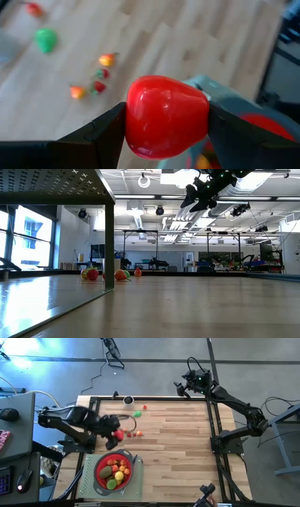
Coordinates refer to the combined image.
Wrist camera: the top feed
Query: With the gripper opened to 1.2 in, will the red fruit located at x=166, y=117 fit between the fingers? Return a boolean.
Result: false
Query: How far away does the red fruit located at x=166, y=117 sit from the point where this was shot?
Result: approximately 8.6 cm
